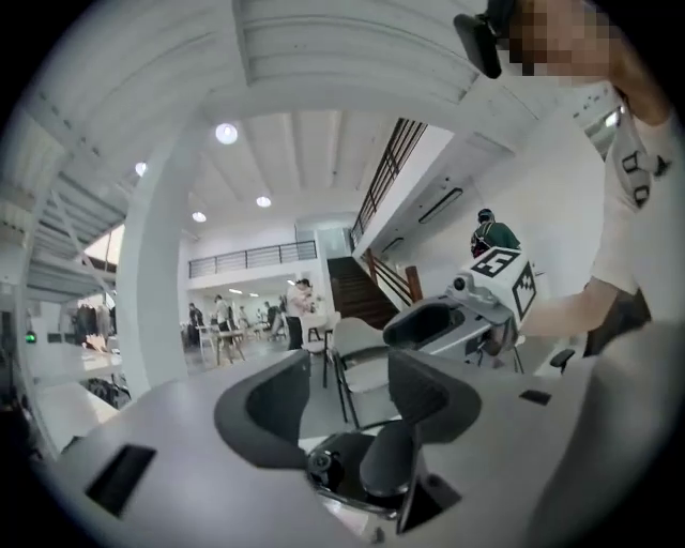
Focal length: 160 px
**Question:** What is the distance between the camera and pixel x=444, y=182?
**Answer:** 2.38 m

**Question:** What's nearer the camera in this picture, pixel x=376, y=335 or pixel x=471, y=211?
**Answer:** Pixel x=376, y=335

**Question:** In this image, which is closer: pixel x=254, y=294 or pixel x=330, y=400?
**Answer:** Pixel x=330, y=400

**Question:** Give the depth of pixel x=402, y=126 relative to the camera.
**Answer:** 2.08 m

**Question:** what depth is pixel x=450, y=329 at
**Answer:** 0.15 m

